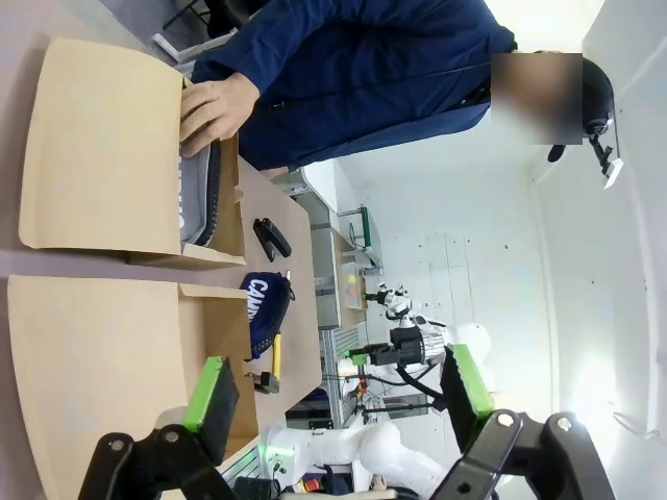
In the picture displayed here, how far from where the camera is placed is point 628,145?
1.93 metres

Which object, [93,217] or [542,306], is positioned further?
[542,306]

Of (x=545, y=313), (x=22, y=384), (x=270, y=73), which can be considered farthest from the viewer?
(x=545, y=313)

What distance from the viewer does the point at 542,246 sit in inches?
135.64

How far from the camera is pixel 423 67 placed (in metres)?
0.65

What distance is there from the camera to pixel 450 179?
3721mm

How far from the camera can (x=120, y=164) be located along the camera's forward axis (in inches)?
13.15

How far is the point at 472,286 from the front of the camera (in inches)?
140.57

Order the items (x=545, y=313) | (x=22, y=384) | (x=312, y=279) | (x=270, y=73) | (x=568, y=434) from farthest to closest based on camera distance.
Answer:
(x=545, y=313)
(x=312, y=279)
(x=270, y=73)
(x=22, y=384)
(x=568, y=434)

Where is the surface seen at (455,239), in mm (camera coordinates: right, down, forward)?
(1228, -165, 3653)

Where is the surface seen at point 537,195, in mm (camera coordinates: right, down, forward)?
(2127, -629, 3521)

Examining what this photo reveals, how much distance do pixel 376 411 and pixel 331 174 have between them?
1.70 meters

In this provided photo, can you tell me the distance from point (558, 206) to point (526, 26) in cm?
173.7

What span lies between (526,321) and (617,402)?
4.559ft

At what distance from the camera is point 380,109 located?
72.0cm

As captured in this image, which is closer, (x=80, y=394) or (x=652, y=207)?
(x=80, y=394)

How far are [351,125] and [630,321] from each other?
8.293 ft

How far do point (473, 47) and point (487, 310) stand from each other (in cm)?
328.9

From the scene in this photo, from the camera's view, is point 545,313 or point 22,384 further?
point 545,313

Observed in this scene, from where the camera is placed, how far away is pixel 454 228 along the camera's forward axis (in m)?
3.67

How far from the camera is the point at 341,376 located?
208.4 centimetres

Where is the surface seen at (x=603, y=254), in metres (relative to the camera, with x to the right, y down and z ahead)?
(2.088, -0.007, 2.396)

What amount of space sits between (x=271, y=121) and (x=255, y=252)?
29.1 cm
